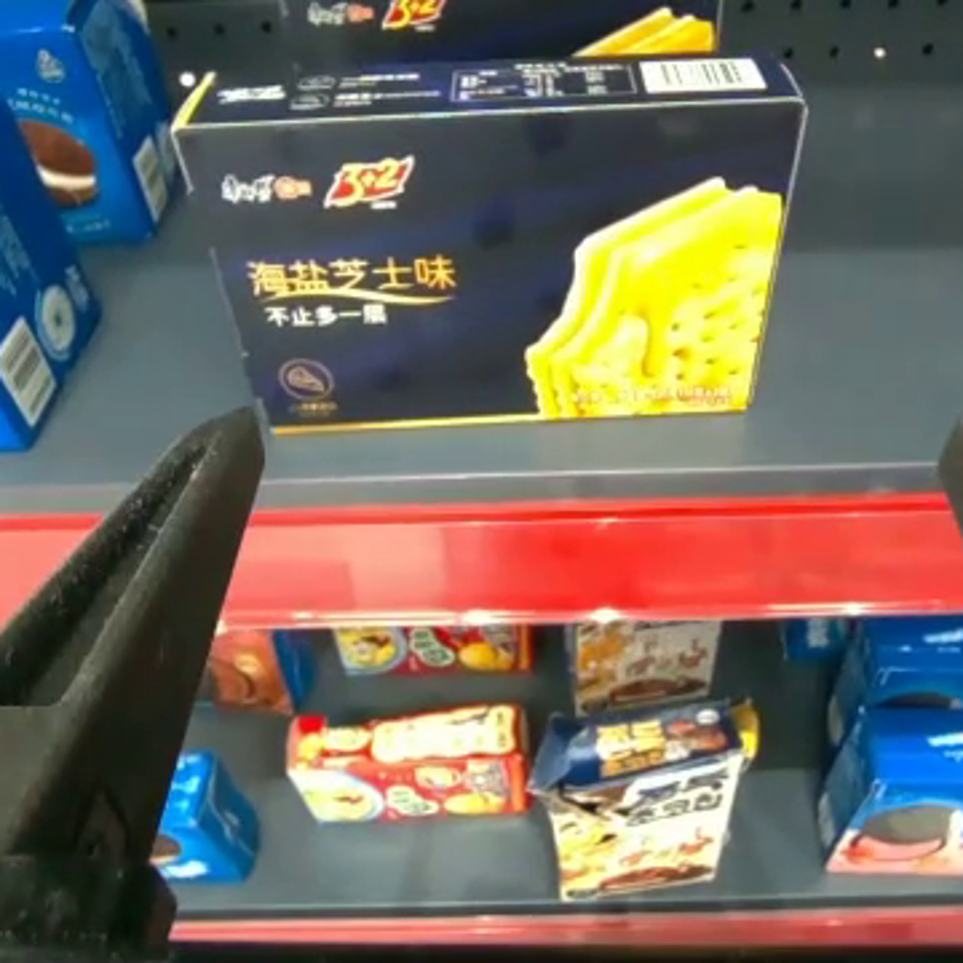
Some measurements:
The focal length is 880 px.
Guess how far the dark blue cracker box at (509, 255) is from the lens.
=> 25.1 centimeters.
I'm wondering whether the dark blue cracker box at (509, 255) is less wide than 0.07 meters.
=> No.
